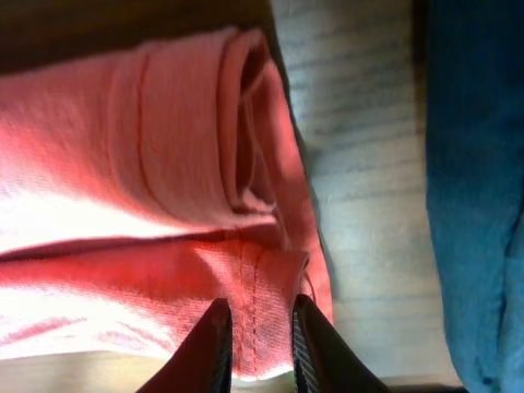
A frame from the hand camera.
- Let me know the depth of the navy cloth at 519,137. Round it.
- 6 cm
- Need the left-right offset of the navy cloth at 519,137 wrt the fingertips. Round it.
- Right: 5 cm
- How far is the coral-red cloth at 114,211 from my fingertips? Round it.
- 5 cm
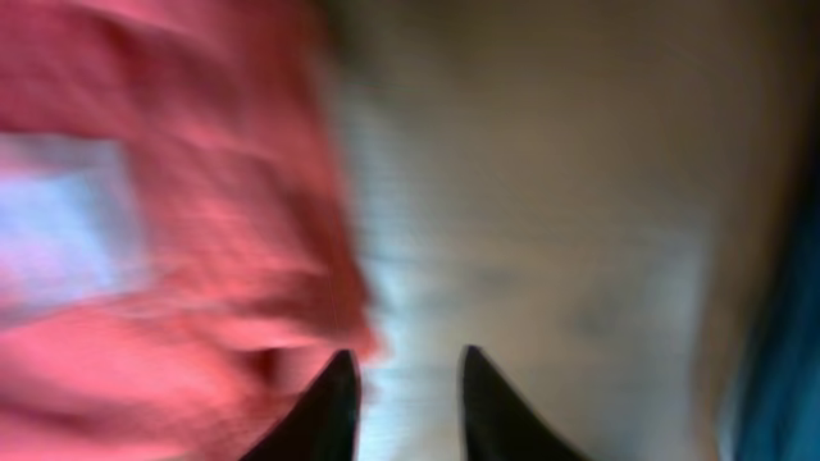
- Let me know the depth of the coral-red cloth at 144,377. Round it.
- 19 cm
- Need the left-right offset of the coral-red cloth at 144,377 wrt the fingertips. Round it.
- Left: 12 cm
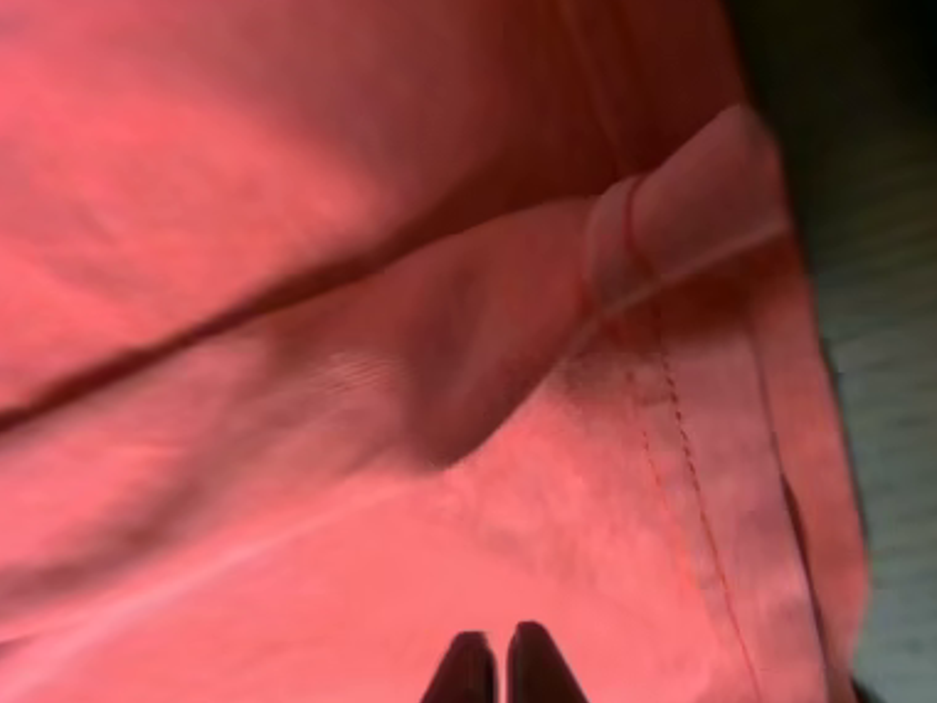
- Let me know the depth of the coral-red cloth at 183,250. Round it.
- 13 cm
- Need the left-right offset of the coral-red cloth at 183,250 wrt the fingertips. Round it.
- Left: 5 cm
